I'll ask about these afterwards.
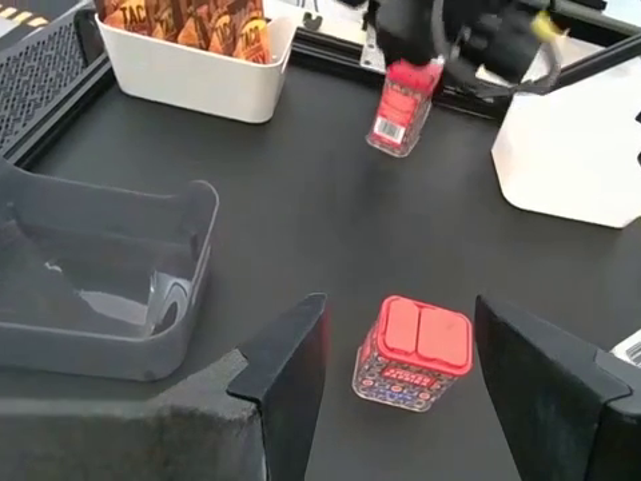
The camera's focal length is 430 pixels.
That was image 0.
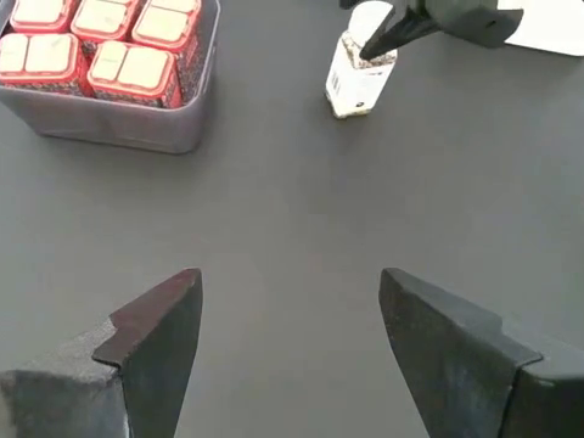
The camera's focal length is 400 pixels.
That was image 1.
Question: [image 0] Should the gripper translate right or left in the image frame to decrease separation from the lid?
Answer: Right

